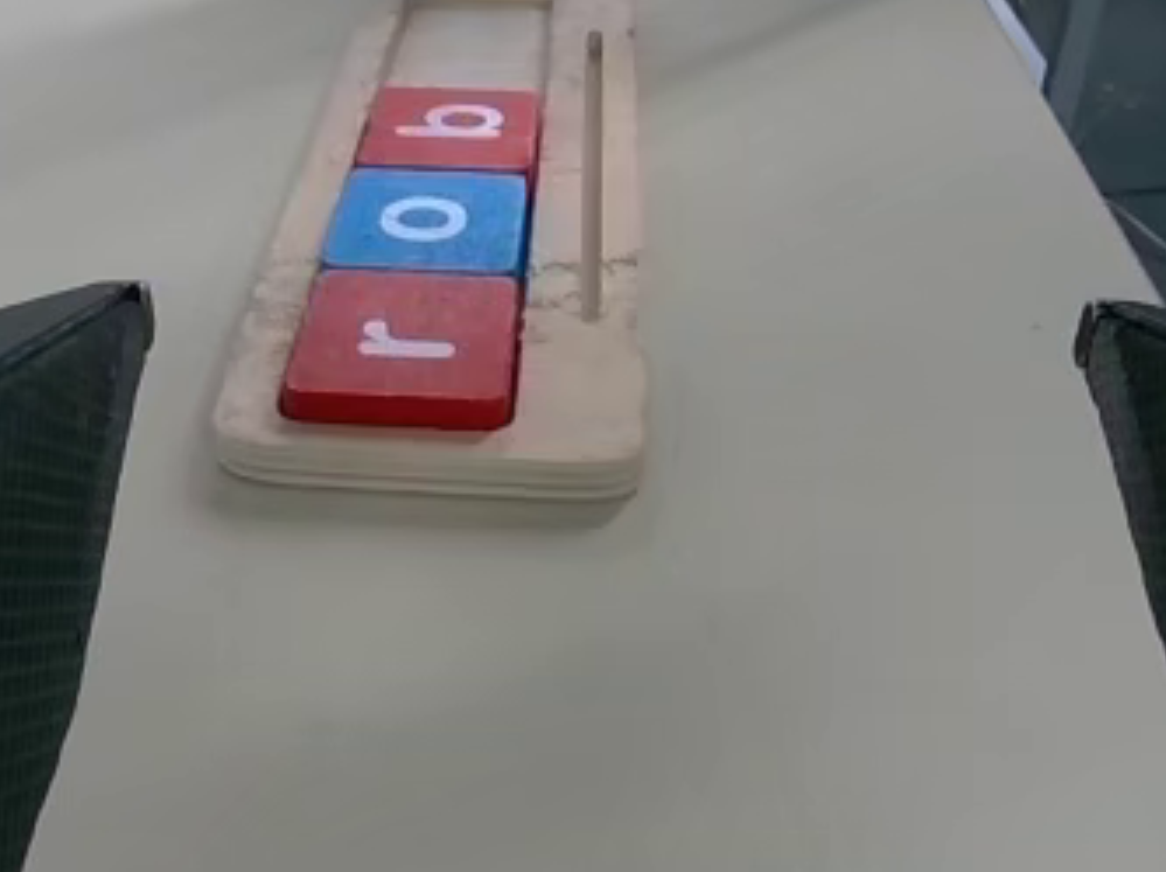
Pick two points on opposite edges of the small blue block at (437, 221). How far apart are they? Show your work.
True size ≈ 2.9 cm
Edge pixels: (335, 217), (524, 225)
Size in the image = √((524 - 335)² + (225 - 217)²) = 189 px
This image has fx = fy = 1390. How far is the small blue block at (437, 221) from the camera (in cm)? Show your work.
Distance = focal length · true size / size in the image = 1390 · 2.9 / 189 = 21.3 cm
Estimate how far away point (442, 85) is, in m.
0.267
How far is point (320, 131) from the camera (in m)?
0.247
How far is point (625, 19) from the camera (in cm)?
29.0
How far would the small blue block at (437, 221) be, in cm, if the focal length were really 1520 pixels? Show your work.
Distance = focal length · true size / size in the image = 1520 · 2.9 / 189 = 23.3 cm
